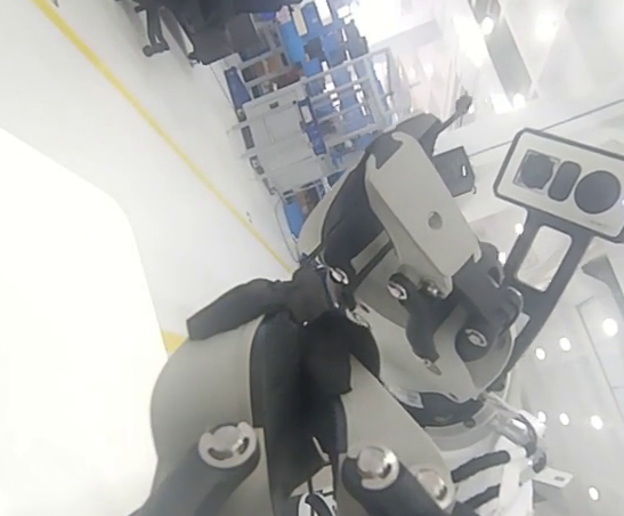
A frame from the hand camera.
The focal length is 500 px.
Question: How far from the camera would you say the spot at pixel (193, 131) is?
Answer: 4121 mm

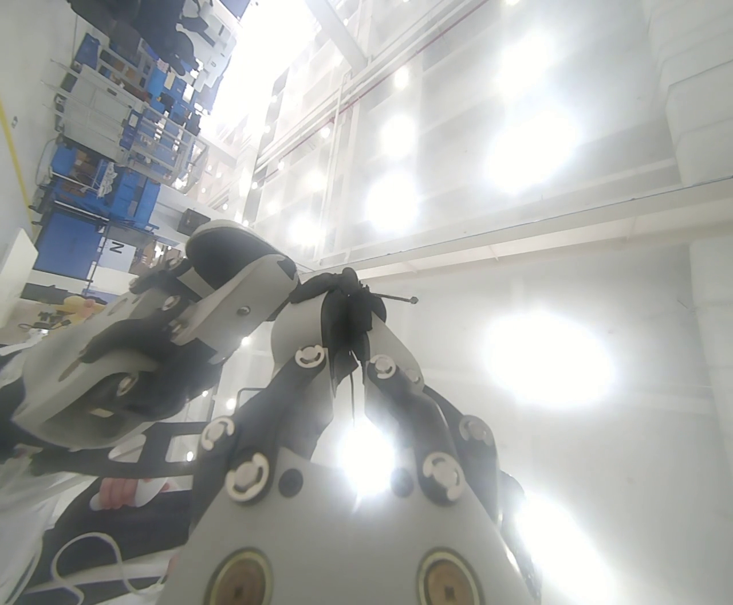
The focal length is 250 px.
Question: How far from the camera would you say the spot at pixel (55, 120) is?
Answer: 3753 mm

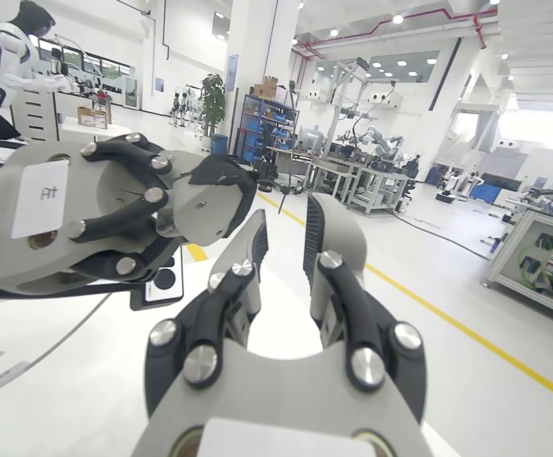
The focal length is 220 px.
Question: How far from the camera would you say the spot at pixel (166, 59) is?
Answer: 6388 mm

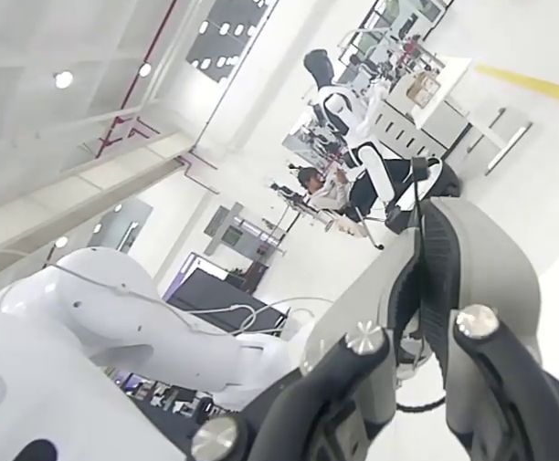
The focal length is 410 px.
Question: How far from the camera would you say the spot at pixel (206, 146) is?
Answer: 8826 mm

